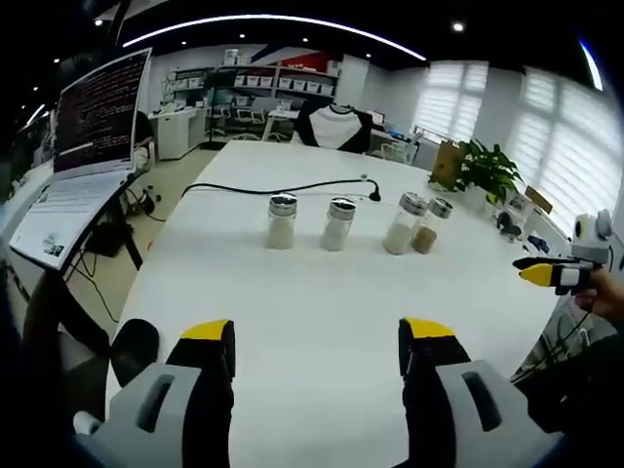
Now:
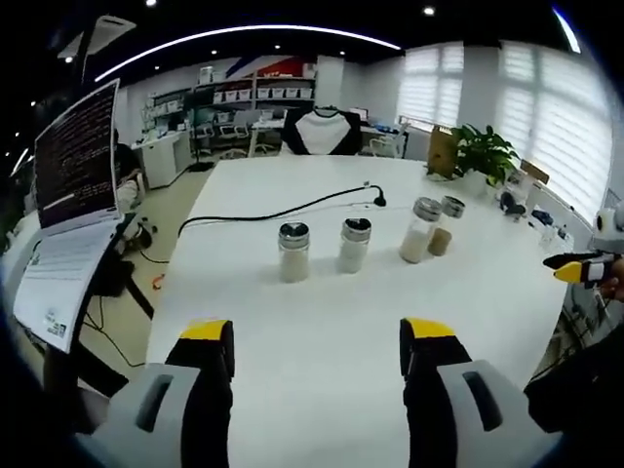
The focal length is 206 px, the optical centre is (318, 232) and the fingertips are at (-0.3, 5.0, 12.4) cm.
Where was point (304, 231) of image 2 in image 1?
[292, 201]
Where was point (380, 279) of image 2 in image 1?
[362, 262]
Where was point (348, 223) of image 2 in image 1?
[335, 203]
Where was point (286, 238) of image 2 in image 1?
[275, 205]
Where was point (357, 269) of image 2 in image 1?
[340, 248]
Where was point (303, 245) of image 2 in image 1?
[291, 213]
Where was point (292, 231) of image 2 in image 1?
[283, 200]
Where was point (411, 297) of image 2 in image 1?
[391, 285]
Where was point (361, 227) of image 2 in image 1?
[345, 207]
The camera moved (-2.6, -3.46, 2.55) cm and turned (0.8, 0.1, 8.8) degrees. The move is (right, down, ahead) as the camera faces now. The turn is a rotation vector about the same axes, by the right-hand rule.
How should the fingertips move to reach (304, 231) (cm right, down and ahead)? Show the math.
Same point in image 1: (292, 201)
Lens distortion: small
With the camera's turn undone = (292, 201) rotated by (-0.8, -0.1, -8.8) degrees = (287, 208)
Disparity in y = 208 - 231 = -23 px
Pixels from centre = 208 - 232 = -24 px
Depth = (focal length * move down - pixels from centre * move ahead) / disparity = (206 * (-3.46) - (-24) * 2.55) / (-23) = (-712.76 - (-61.2)) / (-23) = -651.56 / (-23) = 28.3 cm
Right of the camera ≈ -2.1 cm
Down from the camera ≈ -0.1 cm
From the fingertips = (right, down, depth) - fingertips = (-2.1, -0.1, 28.3) - (-0.3, 5.0, 12.4) = (-1.8, -5.1, 15.9) cm
Is that point where the fingertips would close? no
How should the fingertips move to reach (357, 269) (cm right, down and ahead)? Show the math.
Same point in image 1: (340, 248)
Lens distortion: small
With the camera's turn undone = (340, 248) rotated by (-0.8, -0.1, -8.8) degrees = (342, 247)
Disparity in y = 247 - 269 = -22 px
Pixels from centre = 247 - 232 = 15 px
Depth = (focal length * move down - pixels from centre * move ahead) / disparity = (206 * (-3.46) - 15 * 2.55) / (-22) = (-712.76 - 38.25) / (-22) = -751.01 / (-22) = 34.1 cm
Right of the camera ≈ 6.5 cm
Down from the camera ≈ 6.4 cm
From the fingertips = (right, down, depth) - fingertips = (6.5, 6.4, 34.1) - (-0.3, 5.0, 12.4) = (6.8, 1.4, 21.7) cm
Is that point where the fingertips would close? no
